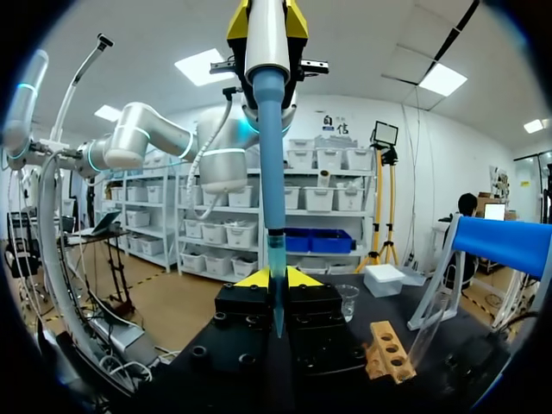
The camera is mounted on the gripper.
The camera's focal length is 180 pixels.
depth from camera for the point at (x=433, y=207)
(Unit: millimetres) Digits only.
2019
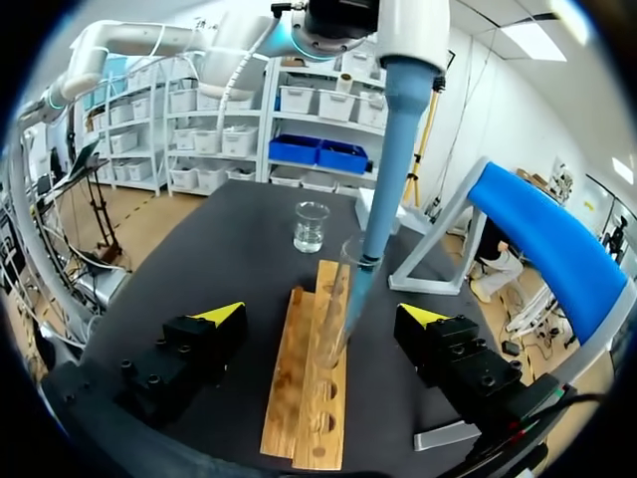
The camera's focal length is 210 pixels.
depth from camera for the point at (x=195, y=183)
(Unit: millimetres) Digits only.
1936
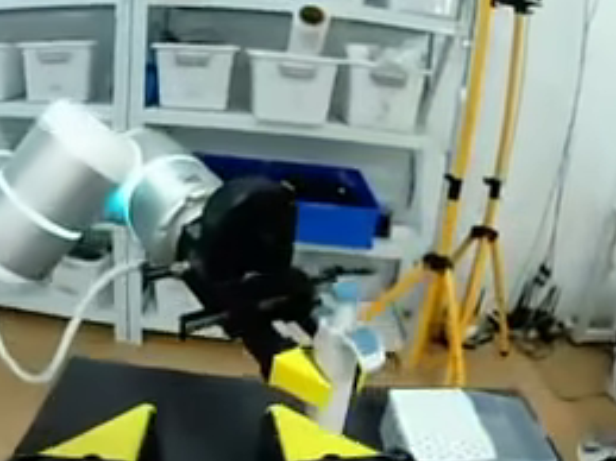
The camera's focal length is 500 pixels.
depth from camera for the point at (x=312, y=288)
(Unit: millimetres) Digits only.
380
